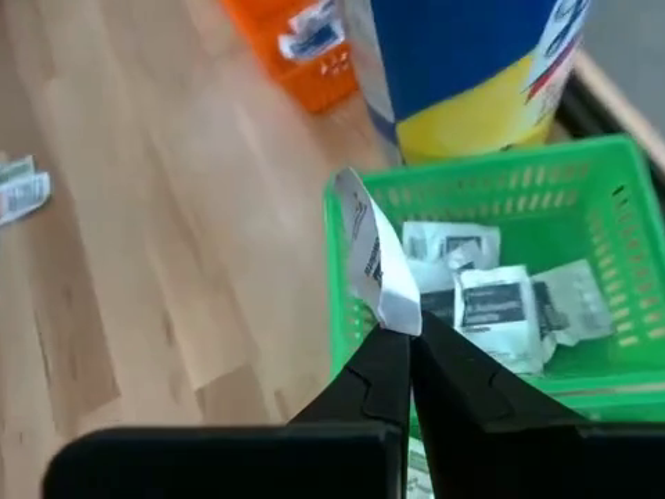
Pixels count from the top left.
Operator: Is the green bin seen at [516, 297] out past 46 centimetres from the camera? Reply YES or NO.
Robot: NO.
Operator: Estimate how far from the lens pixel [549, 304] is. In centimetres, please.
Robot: 22.9 centimetres.
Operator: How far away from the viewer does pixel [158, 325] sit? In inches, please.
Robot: 11.5 inches.
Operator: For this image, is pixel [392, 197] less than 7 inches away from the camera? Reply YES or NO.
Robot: NO.
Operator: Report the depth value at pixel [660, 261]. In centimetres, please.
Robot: 18.1 centimetres.
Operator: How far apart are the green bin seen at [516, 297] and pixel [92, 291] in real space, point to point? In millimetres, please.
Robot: 269 millimetres.
